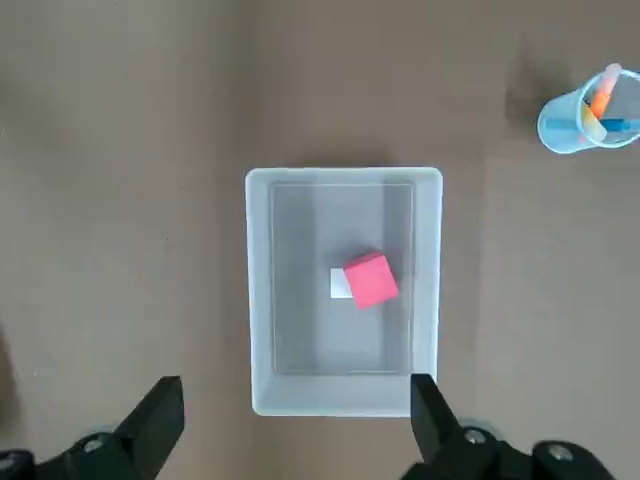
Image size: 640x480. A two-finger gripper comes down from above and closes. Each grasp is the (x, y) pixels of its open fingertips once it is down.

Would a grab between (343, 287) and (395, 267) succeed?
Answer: Yes

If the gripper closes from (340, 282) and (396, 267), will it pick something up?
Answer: Yes

